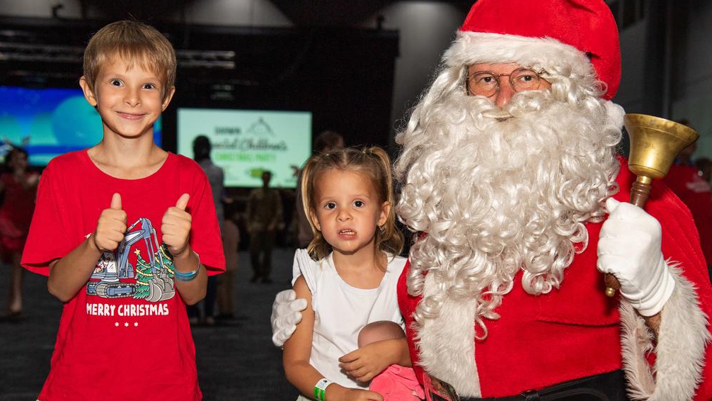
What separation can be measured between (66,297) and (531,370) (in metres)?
0.99

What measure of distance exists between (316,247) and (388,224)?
0.64ft

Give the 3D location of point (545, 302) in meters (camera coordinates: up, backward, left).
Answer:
(-0.18, -1.31, -0.33)

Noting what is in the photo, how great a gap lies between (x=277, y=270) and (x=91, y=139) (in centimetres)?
607

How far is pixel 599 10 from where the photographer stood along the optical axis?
1.46 meters

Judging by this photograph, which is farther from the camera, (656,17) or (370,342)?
(656,17)

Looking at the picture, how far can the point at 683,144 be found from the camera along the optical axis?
120 centimetres

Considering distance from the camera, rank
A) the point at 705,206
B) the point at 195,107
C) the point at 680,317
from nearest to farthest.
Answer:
the point at 680,317, the point at 705,206, the point at 195,107

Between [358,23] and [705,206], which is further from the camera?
[358,23]

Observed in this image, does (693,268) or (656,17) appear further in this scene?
(656,17)

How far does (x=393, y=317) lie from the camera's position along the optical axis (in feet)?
6.13

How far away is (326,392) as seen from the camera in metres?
1.71

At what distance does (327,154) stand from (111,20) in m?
15.0

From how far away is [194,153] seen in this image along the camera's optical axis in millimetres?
6037

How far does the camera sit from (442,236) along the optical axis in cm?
141

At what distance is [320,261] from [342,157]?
27 cm

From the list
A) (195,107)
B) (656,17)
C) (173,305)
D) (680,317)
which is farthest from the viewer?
(195,107)

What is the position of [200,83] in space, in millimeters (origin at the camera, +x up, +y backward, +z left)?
(2462, -16177, 3282)

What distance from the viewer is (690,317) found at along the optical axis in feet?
3.90

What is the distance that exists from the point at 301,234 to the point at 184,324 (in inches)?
120

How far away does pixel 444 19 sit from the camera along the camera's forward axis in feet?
55.6

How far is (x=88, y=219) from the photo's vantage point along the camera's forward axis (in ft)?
5.64

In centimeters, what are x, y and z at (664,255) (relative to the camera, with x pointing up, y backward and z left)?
(-9, -128, -53)
